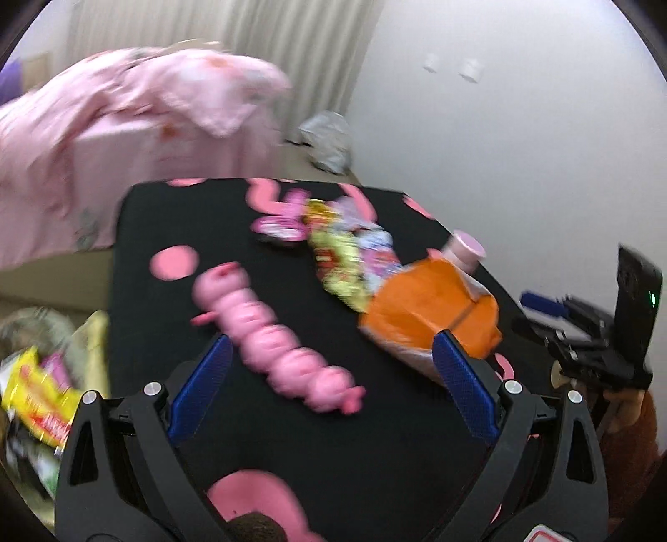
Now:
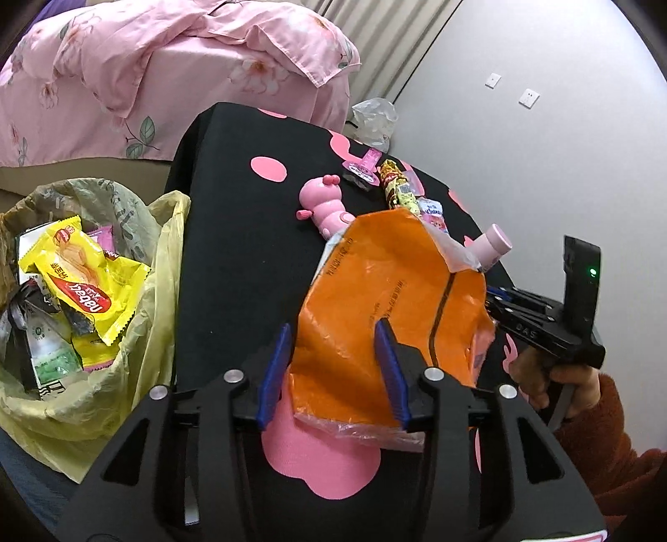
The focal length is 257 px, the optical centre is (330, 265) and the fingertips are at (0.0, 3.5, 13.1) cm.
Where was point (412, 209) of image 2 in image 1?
[347, 254]
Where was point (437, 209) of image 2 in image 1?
[381, 242]
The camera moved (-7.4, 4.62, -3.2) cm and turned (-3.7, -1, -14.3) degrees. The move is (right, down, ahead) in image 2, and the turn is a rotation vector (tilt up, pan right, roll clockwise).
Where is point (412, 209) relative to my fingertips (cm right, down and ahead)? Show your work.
Match in image 1: (347, 254)
Lens distortion: too large to triangulate
Estimated depth ≈ 28.9 cm
Right of the camera ≈ 9.8 cm
Down from the camera ≈ -6.7 cm
Offset = (right, down, depth) - fingertips = (9.8, -6.7, 28.9) - (0.0, 3.5, 13.1) = (9.8, -10.2, 15.8) cm
Between the fingers? no
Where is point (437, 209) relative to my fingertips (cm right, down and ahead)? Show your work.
Match in image 1: (381, 242)
Lens distortion: too large to triangulate
Estimated depth ≈ 32.5 cm
Right of the camera ≈ 14.8 cm
Down from the camera ≈ -7.7 cm
Offset = (right, down, depth) - fingertips = (14.8, -7.7, 32.5) - (0.0, 3.5, 13.1) = (14.8, -11.2, 19.4) cm
Between the fingers? no
